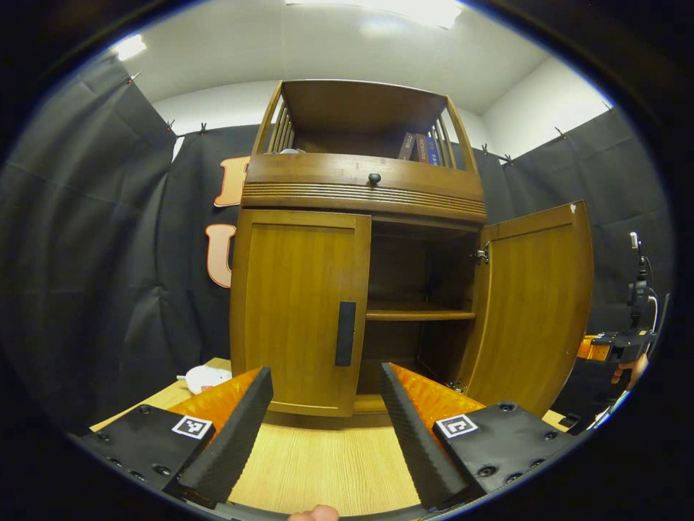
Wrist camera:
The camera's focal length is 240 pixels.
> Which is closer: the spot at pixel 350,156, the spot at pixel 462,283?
the spot at pixel 350,156
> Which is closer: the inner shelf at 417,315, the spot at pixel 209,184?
the inner shelf at 417,315
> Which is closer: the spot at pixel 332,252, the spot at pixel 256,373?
the spot at pixel 256,373
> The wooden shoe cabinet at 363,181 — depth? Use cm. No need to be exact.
47 cm
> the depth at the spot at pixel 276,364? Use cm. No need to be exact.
43 cm
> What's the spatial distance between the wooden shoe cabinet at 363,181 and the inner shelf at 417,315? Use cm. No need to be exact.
34 cm
